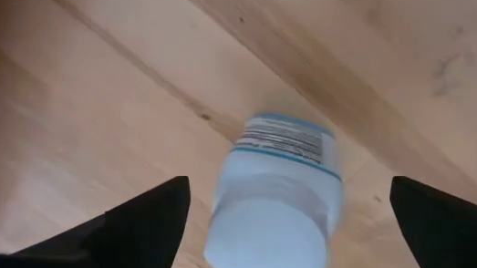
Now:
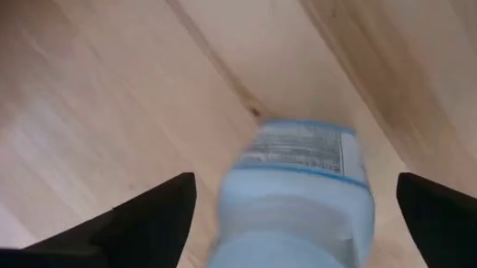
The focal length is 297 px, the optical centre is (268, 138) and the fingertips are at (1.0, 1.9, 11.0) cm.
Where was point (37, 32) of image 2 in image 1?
[18, 97]
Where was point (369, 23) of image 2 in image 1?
[271, 19]
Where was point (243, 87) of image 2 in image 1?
[191, 97]
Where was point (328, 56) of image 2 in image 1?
[252, 58]
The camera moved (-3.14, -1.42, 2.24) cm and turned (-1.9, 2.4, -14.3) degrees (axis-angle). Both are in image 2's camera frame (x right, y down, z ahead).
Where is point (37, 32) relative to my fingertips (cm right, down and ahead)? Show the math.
Match in image 1: (18, 97)
Lens distortion: small
With the camera's turn undone = (18, 97) rotated by (1.9, -2.4, 14.3) degrees = (14, 20)
Parallax in x = 14 - 37 = -23 px
Pixels from centre = 14 - 268 = -254 px
Depth = (focal length * move right - pixels from centre * move ahead) / parallax = (297 * (-3.14) - (-254) * 2.24) / (-23) = (-932.58 - (-568.96)) / (-23) = -363.62 / (-23) = 15.8 cm
Right of the camera: about -12.5 cm
Down from the camera: about -5.7 cm
From the fingertips = (right, down, depth) - fingertips = (-12.5, -5.7, 15.8) - (1.0, 1.9, 11.0) = (-13.5, -7.6, 4.8) cm
Is that point where the fingertips would close? no
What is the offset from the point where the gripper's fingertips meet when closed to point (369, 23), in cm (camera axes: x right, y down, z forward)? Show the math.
Match in image 1: (271, 19)
Lens distortion: small
With the camera's turn undone = (271, 19) rotated by (1.9, -2.4, 14.3) degrees = (290, 11)
Parallax in x = 290 - 369 = -79 px
Pixels from centre = 290 - 268 = 22 px
Depth = (focal length * move right - pixels from centre * move ahead) / parallax = (297 * (-3.14) - 22 * 2.24) / (-79) = (-932.58 - 49.28) / (-79) = -981.86 / (-79) = 12.4 cm
Right of the camera = (x - centre x) * depth / focal length = (369 - 268) * 12.4 / 297 = 4.2 cm
Down from the camera = (y - centre y) * depth / focal length = (23 - 138) * 12.4 / 297 = -4.8 cm
From the fingertips = (right, down, depth) - fingertips = (4.2, -4.8, 12.4) - (1.0, 1.9, 11.0) = (3.2, -6.7, 1.4) cm
Is that point where the fingertips would close? no
